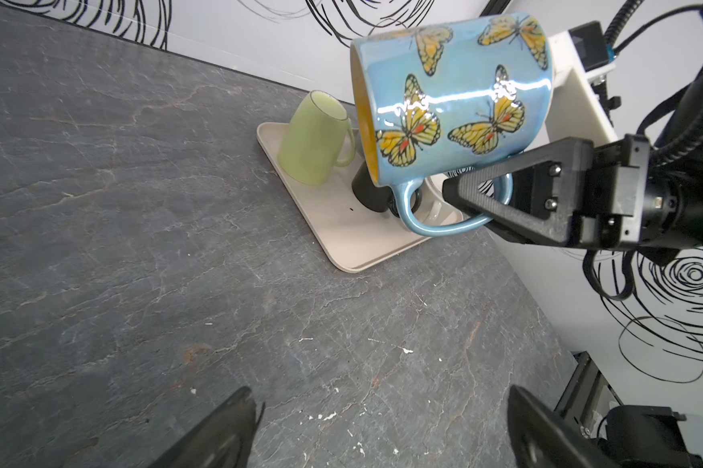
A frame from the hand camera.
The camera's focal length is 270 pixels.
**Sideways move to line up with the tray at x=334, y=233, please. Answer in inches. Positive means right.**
-3

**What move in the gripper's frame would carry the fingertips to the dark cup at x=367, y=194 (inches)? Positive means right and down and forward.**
[-1, 2, 15]

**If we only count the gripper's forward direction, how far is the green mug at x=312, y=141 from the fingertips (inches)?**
13

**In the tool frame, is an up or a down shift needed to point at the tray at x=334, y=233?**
down

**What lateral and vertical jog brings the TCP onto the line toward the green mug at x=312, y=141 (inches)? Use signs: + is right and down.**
[-4, -1]

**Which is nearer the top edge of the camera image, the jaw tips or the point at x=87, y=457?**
the jaw tips

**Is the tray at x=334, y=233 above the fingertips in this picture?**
yes

